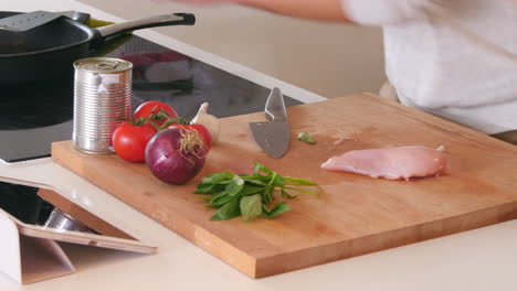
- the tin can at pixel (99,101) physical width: 7cm
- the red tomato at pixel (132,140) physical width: 6cm
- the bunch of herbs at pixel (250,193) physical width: 7cm
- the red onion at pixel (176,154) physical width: 7cm
